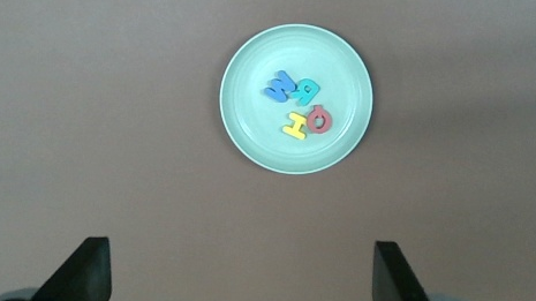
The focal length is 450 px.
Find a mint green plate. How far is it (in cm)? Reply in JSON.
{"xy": [302, 50], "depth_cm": 59.6}
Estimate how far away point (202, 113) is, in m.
0.619
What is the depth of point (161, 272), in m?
0.657
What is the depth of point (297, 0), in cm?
59.3
